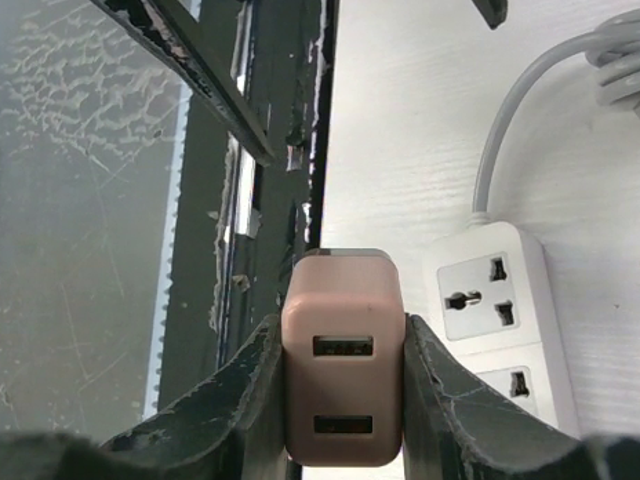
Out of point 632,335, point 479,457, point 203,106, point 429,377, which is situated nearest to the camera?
point 479,457

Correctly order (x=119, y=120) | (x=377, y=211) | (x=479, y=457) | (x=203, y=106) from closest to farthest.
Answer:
(x=479, y=457)
(x=377, y=211)
(x=203, y=106)
(x=119, y=120)

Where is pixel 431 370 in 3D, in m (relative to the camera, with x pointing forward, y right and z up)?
(0.102, 0.019, -0.023)

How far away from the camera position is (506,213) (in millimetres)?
288

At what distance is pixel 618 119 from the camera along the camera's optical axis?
266 mm

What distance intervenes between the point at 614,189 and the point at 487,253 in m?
0.07

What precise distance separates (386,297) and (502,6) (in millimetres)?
107

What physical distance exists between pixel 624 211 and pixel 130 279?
330 mm

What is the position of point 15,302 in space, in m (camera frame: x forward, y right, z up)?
(0.522, -0.260, -0.054)

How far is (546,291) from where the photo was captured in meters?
0.26

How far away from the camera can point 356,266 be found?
13.9 centimetres

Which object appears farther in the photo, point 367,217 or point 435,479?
point 367,217

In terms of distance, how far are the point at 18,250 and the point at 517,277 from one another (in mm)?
452

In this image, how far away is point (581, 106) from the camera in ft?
0.91

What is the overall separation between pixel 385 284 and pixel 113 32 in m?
0.47

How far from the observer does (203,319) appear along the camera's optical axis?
0.39m

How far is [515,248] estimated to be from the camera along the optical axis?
0.823 ft

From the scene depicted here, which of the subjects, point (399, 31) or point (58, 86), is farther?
point (58, 86)

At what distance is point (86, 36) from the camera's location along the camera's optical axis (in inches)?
21.39

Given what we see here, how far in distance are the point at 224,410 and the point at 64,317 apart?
434mm

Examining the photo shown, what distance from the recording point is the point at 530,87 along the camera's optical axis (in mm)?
268

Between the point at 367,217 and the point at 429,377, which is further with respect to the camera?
the point at 367,217

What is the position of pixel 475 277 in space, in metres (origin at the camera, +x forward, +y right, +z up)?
(0.259, 0.069, -0.017)
